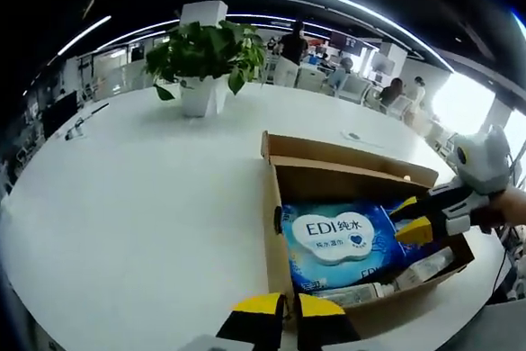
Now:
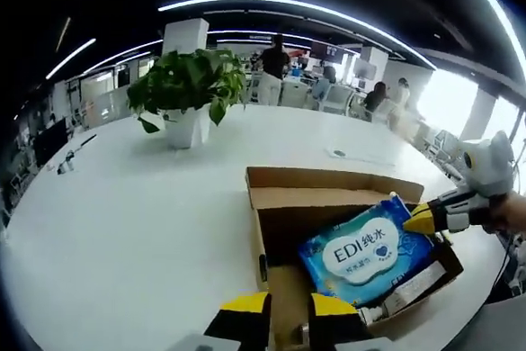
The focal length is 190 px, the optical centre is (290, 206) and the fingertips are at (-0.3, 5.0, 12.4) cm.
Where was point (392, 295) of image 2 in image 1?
[406, 272]
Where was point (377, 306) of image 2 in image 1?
[388, 283]
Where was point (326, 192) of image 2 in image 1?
[342, 166]
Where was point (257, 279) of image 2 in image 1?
[267, 244]
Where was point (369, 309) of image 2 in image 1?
[381, 285]
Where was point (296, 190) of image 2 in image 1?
[312, 161]
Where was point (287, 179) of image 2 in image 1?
[303, 149]
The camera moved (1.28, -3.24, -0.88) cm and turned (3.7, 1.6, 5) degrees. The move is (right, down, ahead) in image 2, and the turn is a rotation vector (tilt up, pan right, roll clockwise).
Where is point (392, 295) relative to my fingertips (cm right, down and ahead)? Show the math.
Match in image 1: (406, 272)
Lens distortion: too large to triangulate
Depth ≈ 19.7 cm
Right of the camera ≈ 13.0 cm
Down from the camera ≈ 11.3 cm
Offset = (right, down, depth) - fingertips = (13.0, 11.3, 19.7) - (-0.3, 5.0, 12.4) = (13.3, 6.3, 7.3) cm
Between the fingers? no
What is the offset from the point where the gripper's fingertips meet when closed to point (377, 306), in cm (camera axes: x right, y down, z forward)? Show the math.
Match in image 1: (388, 283)
Lens distortion: too large to triangulate
Depth ≈ 21.2 cm
Right of the camera ≈ 11.7 cm
Down from the camera ≈ 13.4 cm
Offset = (right, down, depth) - fingertips = (11.7, 13.4, 21.2) - (-0.3, 5.0, 12.4) = (12.0, 8.4, 8.8) cm
Between the fingers? no
